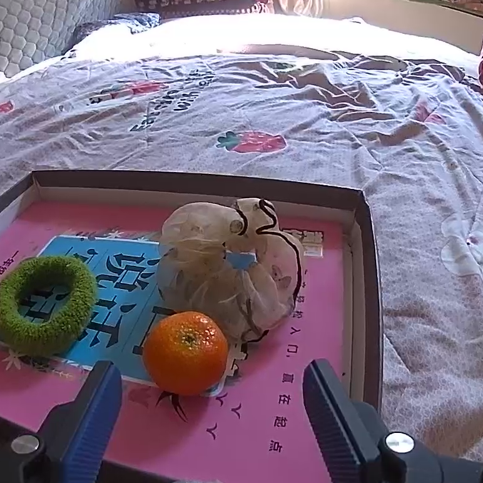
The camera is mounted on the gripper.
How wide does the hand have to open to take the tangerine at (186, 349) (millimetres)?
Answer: 39
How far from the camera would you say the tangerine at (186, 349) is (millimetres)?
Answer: 166
